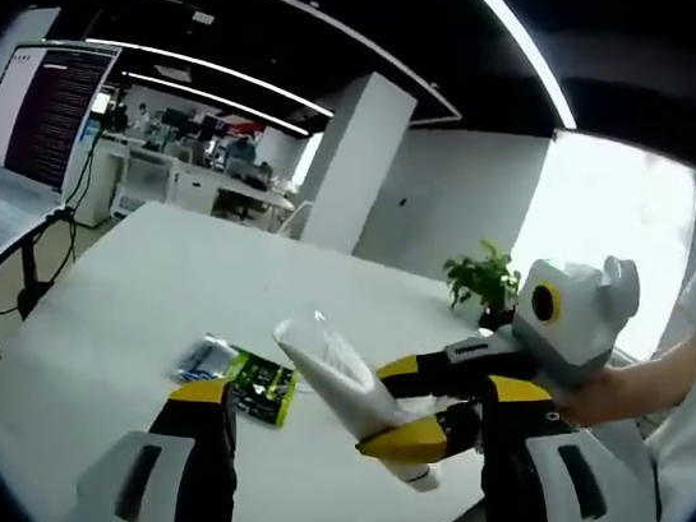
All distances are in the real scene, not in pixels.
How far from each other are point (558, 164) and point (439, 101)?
1.676 m

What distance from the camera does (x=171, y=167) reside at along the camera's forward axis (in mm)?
1482

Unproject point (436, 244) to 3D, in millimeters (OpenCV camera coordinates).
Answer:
(1061, -200, 3139)

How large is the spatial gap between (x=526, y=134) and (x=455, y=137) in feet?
3.525

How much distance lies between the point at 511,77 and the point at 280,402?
3141mm

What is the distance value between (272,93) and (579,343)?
6122 millimetres

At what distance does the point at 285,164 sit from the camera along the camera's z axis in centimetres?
529.7

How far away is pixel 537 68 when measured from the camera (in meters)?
1.235

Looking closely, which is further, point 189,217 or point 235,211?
point 235,211

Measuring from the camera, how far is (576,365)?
0.104 meters

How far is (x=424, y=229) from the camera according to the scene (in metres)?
3.339

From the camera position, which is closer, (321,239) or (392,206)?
(321,239)

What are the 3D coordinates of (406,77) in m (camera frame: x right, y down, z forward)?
(0.694, -2.256, 2.702)

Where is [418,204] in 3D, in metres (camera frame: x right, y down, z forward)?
(0.942, -0.758, 3.506)

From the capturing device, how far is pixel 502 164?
258.2cm

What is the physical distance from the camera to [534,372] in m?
0.143

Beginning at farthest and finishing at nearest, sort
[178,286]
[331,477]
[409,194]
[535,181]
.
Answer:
1. [409,194]
2. [535,181]
3. [178,286]
4. [331,477]

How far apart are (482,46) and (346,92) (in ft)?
5.930

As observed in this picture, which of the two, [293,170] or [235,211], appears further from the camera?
[293,170]

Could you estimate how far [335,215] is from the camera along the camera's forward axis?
3095 mm

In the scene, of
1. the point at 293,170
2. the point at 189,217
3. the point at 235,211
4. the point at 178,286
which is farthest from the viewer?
the point at 293,170

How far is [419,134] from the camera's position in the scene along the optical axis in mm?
3777

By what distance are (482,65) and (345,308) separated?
2.845 m
